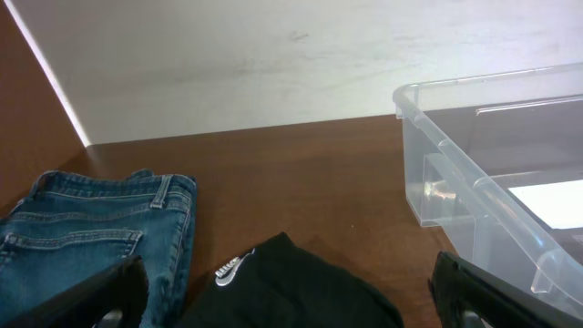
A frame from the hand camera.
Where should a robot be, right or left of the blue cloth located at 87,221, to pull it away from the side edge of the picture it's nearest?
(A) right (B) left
A

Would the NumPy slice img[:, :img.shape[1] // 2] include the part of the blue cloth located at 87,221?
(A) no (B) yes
B

